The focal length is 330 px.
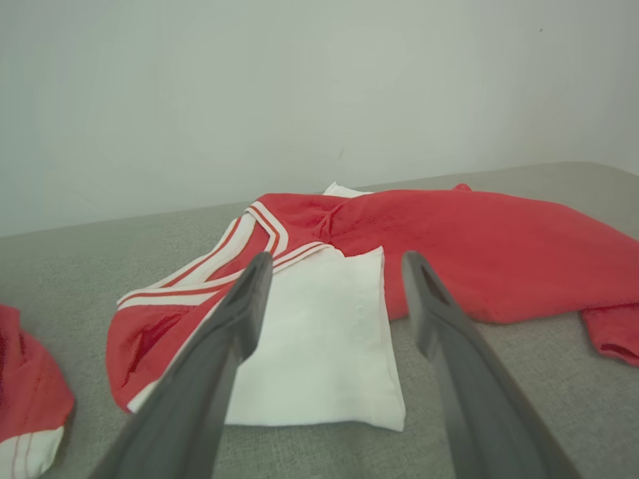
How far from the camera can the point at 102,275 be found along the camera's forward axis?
0.260 meters

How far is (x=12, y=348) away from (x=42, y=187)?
0.381 m

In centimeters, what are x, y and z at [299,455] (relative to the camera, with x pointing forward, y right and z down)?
(15.3, -0.9, 10.2)

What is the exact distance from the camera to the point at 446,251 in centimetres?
25.8

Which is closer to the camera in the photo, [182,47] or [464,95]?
[182,47]

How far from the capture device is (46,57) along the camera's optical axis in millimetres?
384

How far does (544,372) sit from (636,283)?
0.349 feet

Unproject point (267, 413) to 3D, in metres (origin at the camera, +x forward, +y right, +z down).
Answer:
(0.165, -0.026, 0.087)

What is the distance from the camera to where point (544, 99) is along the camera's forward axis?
24.71 inches

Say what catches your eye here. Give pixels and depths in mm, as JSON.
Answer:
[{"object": "shirt", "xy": [506, 245], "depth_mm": 249}]

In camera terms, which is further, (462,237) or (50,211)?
(50,211)

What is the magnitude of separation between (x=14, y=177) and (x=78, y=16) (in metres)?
0.233

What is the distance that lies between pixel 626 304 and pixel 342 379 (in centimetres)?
20.9

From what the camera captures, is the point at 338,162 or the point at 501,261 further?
the point at 338,162

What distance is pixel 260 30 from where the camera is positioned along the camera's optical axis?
434 millimetres

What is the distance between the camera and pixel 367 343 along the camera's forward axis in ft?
0.627

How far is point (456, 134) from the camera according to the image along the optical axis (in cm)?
60.9

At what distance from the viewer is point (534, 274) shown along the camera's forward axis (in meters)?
0.231
